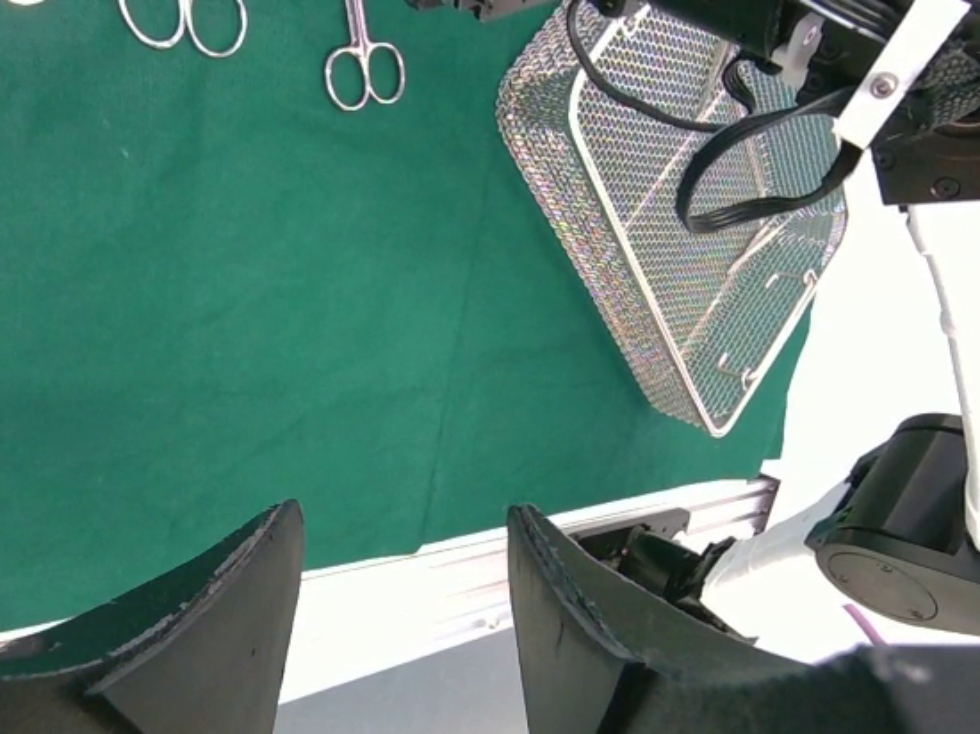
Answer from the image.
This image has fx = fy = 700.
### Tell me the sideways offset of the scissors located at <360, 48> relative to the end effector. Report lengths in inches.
Left: 1.4 inches

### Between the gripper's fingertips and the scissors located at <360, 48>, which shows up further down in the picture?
The gripper's fingertips

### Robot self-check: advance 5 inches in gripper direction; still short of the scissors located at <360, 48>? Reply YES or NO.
YES

